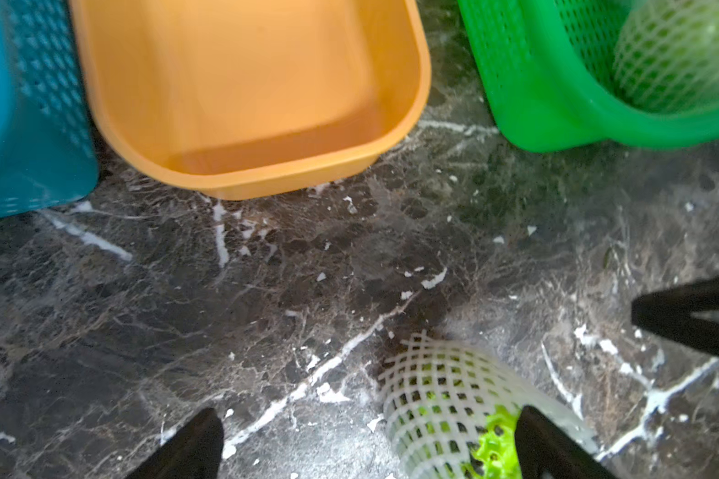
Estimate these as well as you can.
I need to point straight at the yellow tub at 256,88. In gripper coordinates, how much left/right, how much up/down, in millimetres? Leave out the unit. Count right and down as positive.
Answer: (-75, -85)
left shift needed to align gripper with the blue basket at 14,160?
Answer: Yep.
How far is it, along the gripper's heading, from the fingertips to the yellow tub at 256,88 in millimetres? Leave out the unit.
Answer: 173
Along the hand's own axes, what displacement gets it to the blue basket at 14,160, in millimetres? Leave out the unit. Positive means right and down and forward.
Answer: (-132, -64, 55)
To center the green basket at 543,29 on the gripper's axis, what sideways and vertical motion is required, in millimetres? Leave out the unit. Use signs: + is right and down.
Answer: (80, -108)
